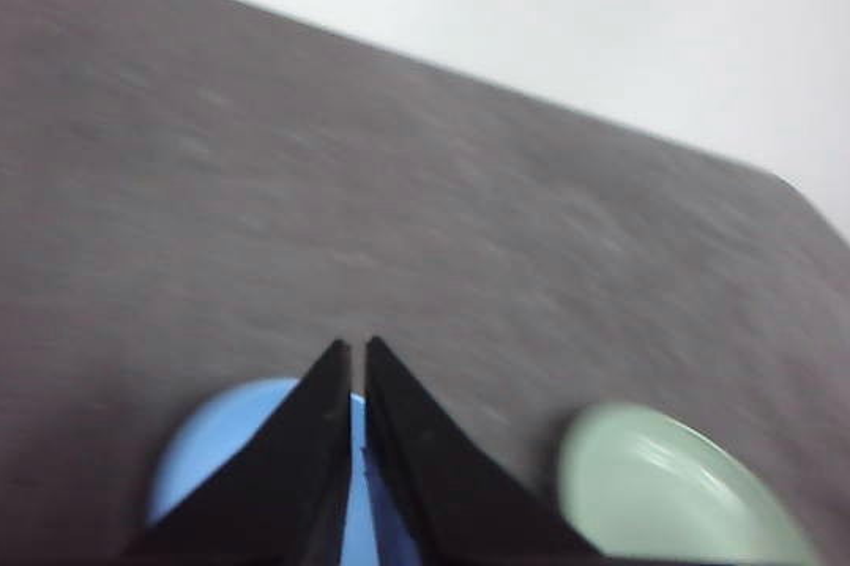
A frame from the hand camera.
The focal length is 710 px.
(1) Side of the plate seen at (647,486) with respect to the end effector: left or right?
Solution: right
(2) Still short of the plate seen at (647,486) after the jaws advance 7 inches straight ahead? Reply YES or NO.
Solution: YES
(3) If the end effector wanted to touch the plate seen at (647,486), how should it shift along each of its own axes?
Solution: right: 7.4 inches / down: 10.8 inches / forward: 10.5 inches
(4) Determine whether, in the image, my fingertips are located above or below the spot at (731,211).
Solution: below
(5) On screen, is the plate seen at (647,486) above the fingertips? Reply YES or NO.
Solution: NO
